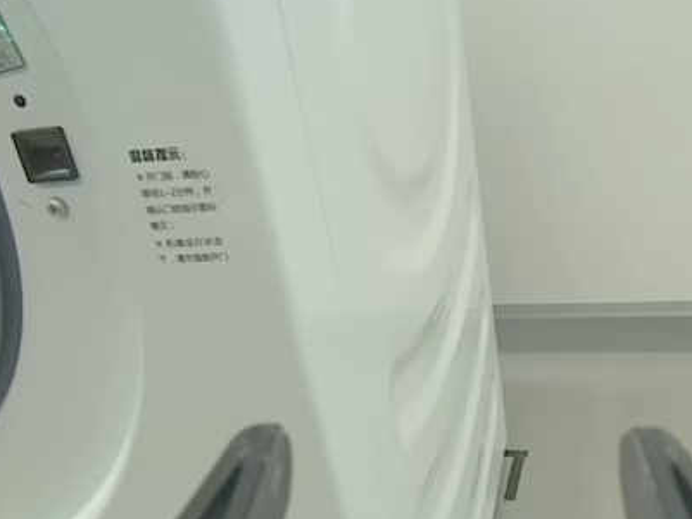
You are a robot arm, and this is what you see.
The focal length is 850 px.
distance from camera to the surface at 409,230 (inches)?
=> The camera is 21.0 in from the surface at 409,230.
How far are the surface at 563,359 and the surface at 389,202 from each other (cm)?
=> Looks like 64.5 cm.
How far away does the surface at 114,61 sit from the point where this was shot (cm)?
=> Depth: 32.1 cm.
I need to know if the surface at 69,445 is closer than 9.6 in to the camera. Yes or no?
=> no
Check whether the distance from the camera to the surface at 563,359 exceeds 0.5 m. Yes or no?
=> yes
